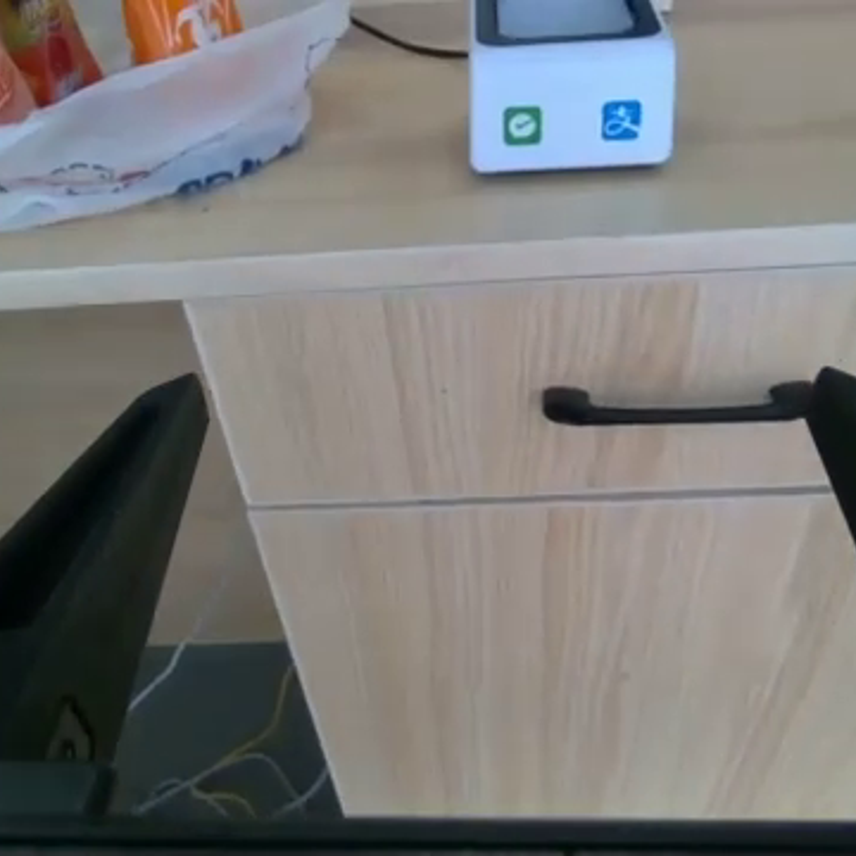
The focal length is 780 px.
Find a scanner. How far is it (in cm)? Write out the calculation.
Pixel: (567, 120)
Endpoints: (469, 87), (676, 87)
Apparent size = 676 − 469 = 207 px
Real size ≈ 9.5 cm
Depth = focal length × real size ÷ apparent size = 780 × 9.5 ÷ 207 = 35.8 cm
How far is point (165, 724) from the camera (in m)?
1.211
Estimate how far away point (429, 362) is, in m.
0.375
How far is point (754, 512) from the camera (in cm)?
45.1
